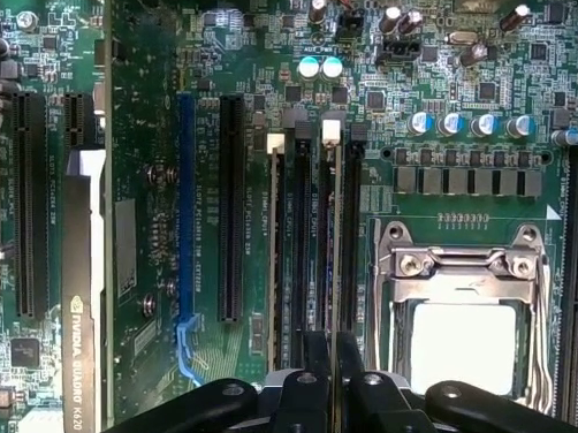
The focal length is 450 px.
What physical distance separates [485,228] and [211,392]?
0.442ft

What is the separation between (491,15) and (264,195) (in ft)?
0.388

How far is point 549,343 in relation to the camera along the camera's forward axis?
189 millimetres

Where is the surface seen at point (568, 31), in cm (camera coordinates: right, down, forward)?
(11.5, -7.6, 18.1)

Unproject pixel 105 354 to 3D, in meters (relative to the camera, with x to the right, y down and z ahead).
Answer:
(-0.049, 0.037, 0.121)

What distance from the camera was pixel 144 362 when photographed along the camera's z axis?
144 millimetres

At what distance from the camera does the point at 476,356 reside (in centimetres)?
18.5

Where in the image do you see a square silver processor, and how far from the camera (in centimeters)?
(462,346), 18.5 centimeters

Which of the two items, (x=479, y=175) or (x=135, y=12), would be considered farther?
(x=479, y=175)

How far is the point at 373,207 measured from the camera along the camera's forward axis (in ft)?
0.611

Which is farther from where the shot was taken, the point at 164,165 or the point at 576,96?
the point at 576,96

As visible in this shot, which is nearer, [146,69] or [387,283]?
[146,69]

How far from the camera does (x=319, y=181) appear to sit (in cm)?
18.2

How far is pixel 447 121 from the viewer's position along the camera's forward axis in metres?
0.176

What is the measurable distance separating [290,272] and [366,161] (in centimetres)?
5.5

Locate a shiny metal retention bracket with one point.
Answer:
(459, 261)

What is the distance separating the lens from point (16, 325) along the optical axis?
19.1 cm

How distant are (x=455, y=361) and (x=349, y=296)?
0.166ft

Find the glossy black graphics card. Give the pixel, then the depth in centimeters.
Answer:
(83, 305), 11.9 centimeters

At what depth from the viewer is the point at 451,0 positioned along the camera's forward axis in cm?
18.0

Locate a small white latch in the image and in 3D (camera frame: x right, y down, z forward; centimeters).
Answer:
(332, 134), at (1.6, -3.0, 16.5)
